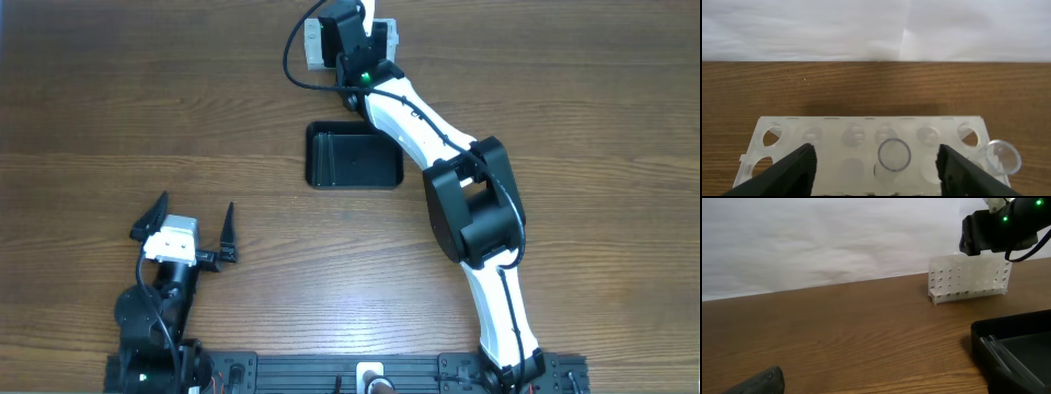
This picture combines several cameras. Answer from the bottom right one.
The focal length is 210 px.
whats closer to the camera the rack seen at (969, 279) or pixel (859, 384) pixel (859, 384)
Identify the one closer to the camera: pixel (749, 273) or pixel (736, 336). pixel (736, 336)
Looking at this photo, what's the depth of pixel (765, 217) in centimeters? 53.5
